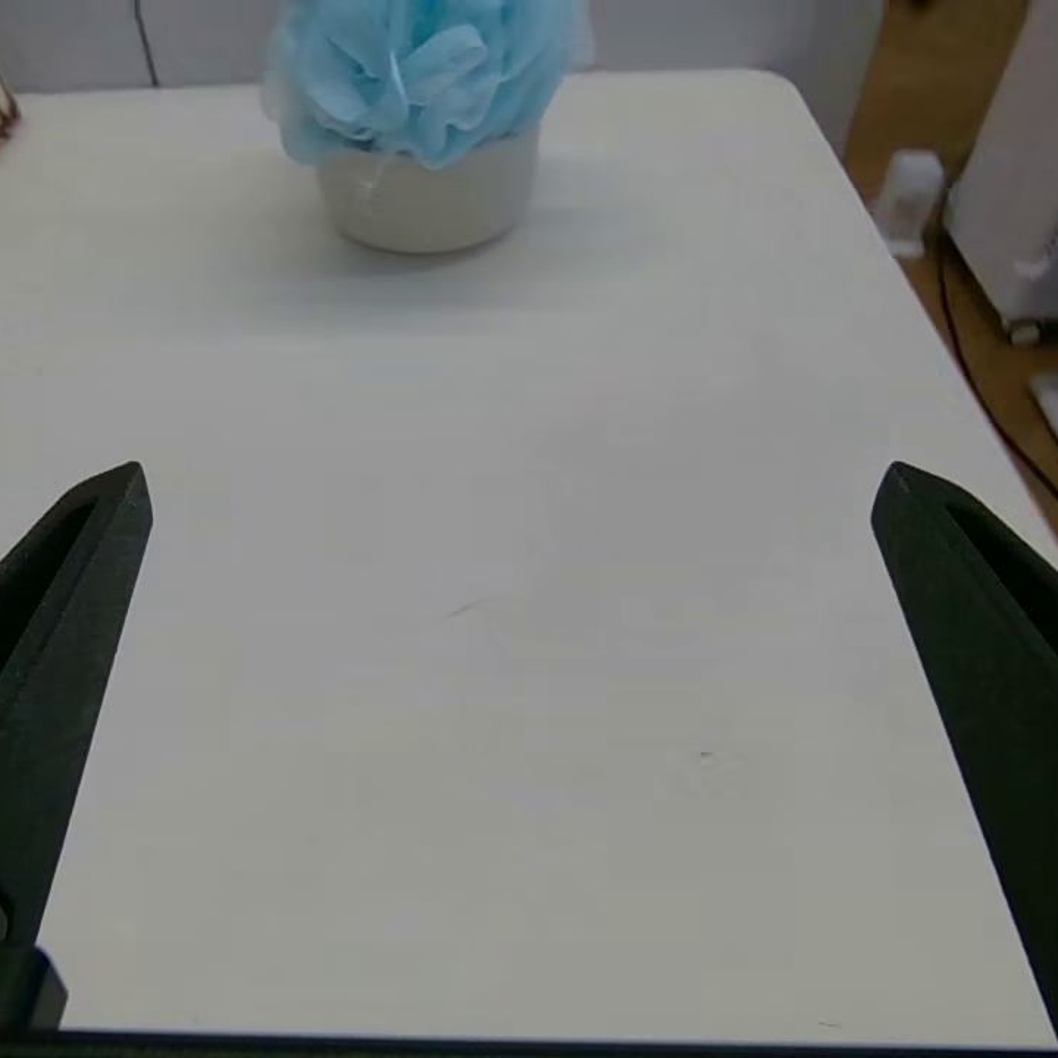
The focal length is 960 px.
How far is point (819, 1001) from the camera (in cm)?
23.3
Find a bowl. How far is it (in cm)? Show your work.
Pixel: (428, 203)
Endpoints: (325, 209), (533, 187)
Apparent size = sqrt((533 - 325)**2 + (209 - 187)**2) = 209 px
Real size ~ 10.0 cm
Depth = focal length * real size / apparent size = 960 * 10.0 / 209 = 45.9 cm
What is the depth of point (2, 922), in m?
0.08
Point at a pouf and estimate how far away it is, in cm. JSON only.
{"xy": [419, 71], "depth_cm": 36.9}
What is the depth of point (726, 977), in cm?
23.7
